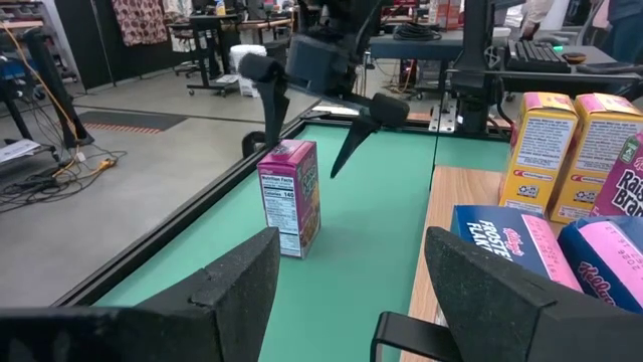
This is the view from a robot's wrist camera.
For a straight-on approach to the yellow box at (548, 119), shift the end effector 197 mm to the right and 10 mm up.
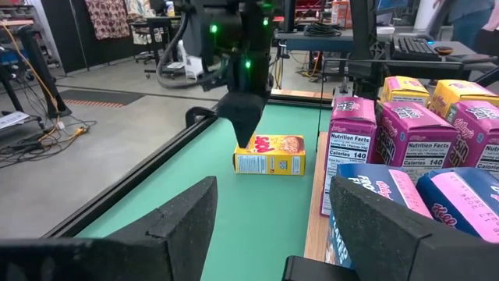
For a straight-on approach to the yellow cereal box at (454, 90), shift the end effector 230 mm to the right and 12 mm up.
